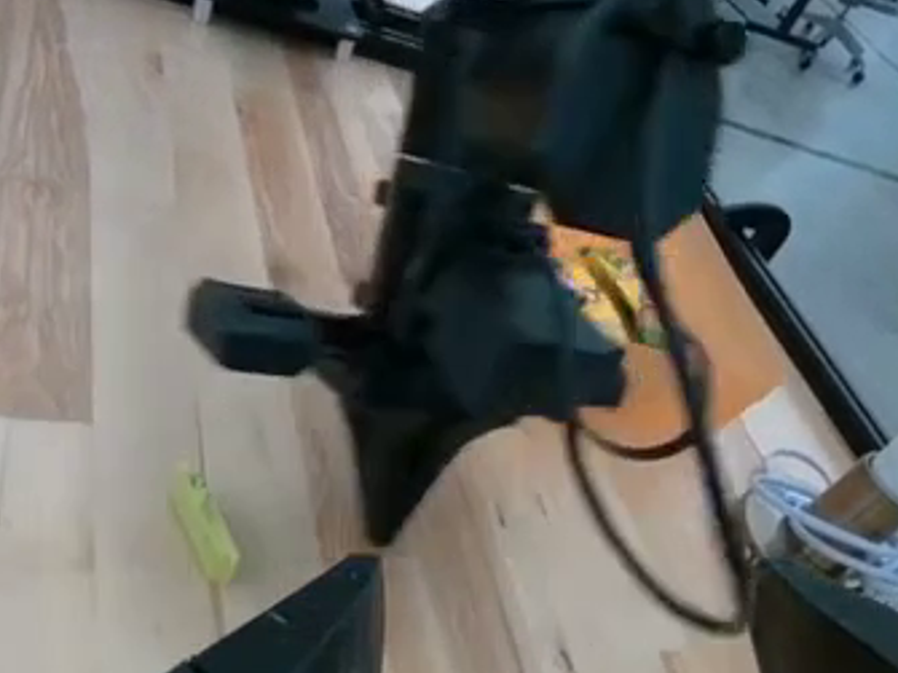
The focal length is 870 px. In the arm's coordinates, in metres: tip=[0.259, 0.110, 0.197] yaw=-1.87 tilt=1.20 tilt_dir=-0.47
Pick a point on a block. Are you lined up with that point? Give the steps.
Block: pixel (202, 526)
Going straight down, the gripper lands: below the picture
Gap right in the picture ≈ -0.044 m
Gap up in the picture ≈ 0.161 m
Picture right, in the arm's axes = (cos(yaw), sin(yaw)) = (cos(-1.87), sin(-1.87)) = (-0.295, -0.956)
Picture up, in the arm's axes = (-sin(yaw), cos(yaw)) = (0.956, -0.295)
Move = gap right · picture right + gap up · picture up = -0.044 · (-0.295, -0.956) + 0.161 · (0.956, -0.295) = (0.167, -0.005) m
New position = tip + move = (0.259, 0.110) + (0.167, -0.005) = (0.426, 0.105) m
Length of the move = √(0.167² + (-0.005)²) = 0.167 m
Lined up (within 0.02 m)? 0.167 ≥ 0.02, so no
